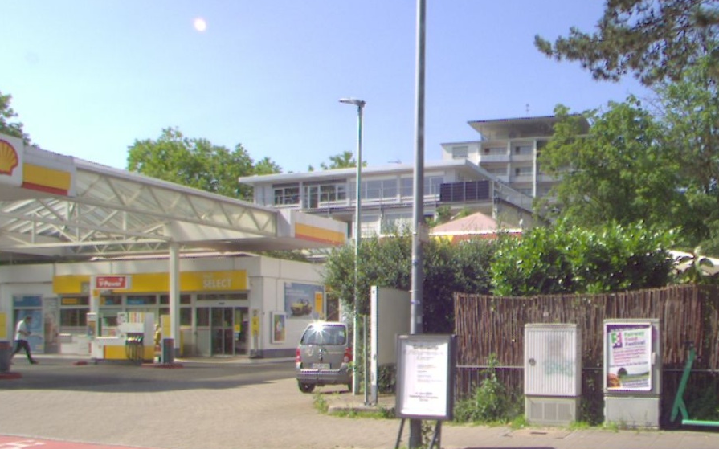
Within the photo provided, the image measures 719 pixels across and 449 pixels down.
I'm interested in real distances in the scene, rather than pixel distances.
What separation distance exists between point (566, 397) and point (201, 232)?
2675 centimetres

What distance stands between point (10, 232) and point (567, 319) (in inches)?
1454

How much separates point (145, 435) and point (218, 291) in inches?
992

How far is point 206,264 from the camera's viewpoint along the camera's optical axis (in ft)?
119

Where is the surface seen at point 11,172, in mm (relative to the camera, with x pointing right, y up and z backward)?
(-8641, 1146, -22057)

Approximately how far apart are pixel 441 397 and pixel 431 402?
150mm

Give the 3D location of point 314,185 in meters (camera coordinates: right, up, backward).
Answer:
(-3.08, 2.66, -59.47)

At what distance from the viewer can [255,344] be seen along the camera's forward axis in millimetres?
34891

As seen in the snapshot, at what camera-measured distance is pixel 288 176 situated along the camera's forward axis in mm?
59955

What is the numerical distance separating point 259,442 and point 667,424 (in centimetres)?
541

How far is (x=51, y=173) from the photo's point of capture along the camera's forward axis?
23237 mm

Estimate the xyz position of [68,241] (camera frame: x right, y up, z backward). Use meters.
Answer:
(-15.06, -1.05, -44.95)

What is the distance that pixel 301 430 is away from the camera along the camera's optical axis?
11.3 m

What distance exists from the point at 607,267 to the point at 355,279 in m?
5.50

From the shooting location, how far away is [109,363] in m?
31.6

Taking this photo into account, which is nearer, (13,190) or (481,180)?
(13,190)

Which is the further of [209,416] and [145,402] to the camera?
[145,402]

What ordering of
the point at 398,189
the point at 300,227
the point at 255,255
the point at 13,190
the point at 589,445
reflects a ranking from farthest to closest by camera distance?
the point at 398,189, the point at 255,255, the point at 300,227, the point at 13,190, the point at 589,445

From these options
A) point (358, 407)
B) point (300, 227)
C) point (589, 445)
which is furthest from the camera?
point (300, 227)

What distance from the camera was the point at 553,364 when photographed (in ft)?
35.0

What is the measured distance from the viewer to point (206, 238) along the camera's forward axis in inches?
1388

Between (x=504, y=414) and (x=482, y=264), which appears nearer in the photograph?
(x=504, y=414)

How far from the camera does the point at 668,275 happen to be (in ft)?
38.3
